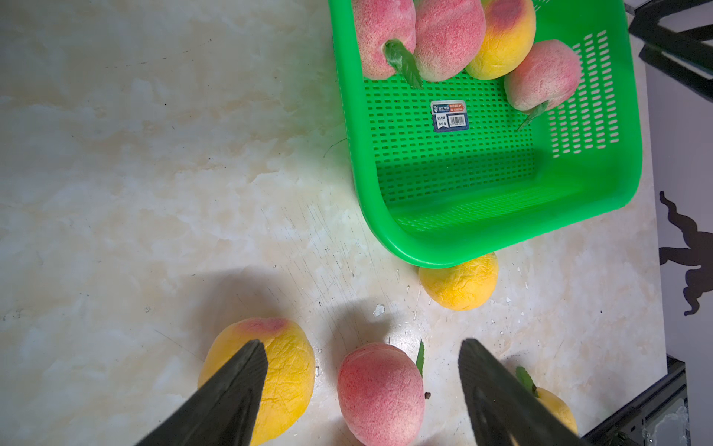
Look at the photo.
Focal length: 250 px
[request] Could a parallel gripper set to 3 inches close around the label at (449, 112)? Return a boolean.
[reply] true
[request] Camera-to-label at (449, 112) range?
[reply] Looks like 11.7 inches.
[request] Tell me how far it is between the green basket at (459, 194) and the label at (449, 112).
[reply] My estimate is 3.6 inches.
